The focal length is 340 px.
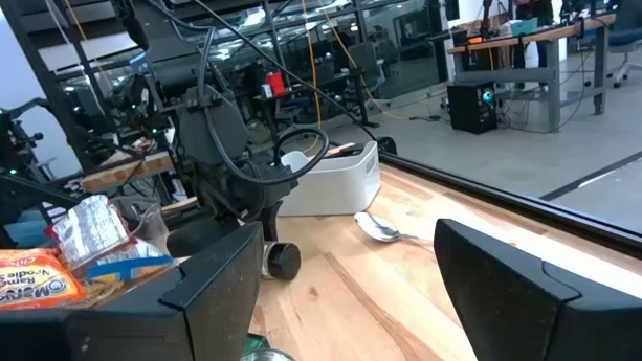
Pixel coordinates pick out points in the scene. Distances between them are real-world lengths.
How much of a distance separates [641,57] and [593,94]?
1527 millimetres

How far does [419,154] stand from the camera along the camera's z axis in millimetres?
3274

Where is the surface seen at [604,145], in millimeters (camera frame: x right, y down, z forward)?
(2086, -254, 2455)

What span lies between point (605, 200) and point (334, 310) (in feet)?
7.087

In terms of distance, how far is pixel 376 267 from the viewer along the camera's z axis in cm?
40.8

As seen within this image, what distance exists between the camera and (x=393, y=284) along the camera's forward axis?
14.64 inches

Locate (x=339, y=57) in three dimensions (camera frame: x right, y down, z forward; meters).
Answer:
(0.258, -1.669, 4.594)

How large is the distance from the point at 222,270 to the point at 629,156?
298.3 centimetres

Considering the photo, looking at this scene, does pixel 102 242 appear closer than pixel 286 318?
No

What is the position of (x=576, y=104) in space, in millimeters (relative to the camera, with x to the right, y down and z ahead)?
(2542, -760, 3326)

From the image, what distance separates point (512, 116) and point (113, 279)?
12.162 ft

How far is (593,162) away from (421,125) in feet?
6.909

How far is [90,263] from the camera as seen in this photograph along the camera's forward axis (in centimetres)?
46.2

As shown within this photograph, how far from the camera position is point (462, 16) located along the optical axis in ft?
11.276

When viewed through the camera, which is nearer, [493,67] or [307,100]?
[493,67]

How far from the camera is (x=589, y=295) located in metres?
0.062

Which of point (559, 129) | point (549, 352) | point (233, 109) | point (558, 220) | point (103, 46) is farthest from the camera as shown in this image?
point (103, 46)

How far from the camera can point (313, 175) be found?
1.823 ft

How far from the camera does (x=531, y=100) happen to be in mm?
3305

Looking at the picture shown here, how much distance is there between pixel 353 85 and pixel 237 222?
15.027ft

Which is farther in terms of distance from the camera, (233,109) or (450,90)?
(450,90)

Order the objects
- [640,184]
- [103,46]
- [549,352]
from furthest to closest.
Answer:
[103,46] > [640,184] > [549,352]

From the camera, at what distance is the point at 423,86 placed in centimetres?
511.6
